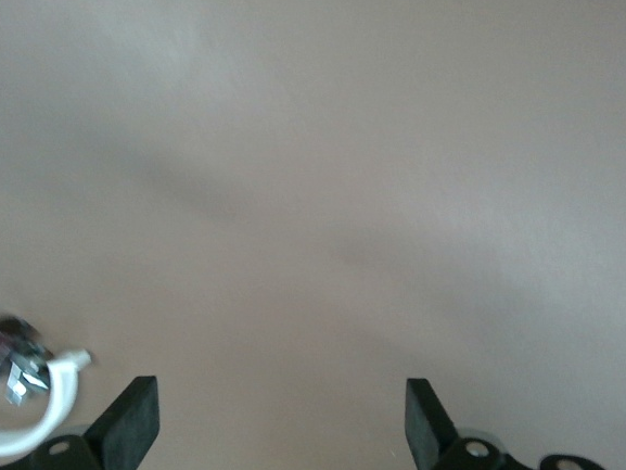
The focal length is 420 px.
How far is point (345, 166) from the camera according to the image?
1.244ft

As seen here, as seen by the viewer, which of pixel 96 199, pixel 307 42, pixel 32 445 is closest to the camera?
pixel 307 42

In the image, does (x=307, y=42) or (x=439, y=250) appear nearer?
(x=307, y=42)

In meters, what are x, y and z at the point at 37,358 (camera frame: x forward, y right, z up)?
(0.402, -0.270, -0.121)

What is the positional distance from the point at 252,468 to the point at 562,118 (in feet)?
1.488

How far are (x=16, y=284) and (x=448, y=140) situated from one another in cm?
43.1

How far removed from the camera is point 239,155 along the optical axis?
1.241ft

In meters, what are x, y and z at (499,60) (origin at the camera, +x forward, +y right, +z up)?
(0.362, 0.160, 0.150)

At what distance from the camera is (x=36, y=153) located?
1.244 feet

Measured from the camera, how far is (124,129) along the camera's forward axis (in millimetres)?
375

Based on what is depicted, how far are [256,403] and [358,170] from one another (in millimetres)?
252

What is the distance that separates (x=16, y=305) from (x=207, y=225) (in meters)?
0.210

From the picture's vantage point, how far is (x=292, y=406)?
1.386 feet

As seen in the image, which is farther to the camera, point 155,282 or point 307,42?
point 155,282

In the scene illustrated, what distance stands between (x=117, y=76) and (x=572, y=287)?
45.9 cm

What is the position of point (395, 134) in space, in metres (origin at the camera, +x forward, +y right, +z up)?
(0.374, 0.073, 0.089)

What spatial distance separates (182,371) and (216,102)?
0.859ft

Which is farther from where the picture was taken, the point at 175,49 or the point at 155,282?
the point at 155,282

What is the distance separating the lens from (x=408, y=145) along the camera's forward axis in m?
0.376

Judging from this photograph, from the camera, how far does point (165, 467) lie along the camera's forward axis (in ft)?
1.433

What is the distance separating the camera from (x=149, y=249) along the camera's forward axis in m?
0.395

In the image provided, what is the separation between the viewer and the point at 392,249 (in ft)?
1.288

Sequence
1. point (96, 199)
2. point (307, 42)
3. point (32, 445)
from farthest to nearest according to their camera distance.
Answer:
point (32, 445) > point (96, 199) > point (307, 42)
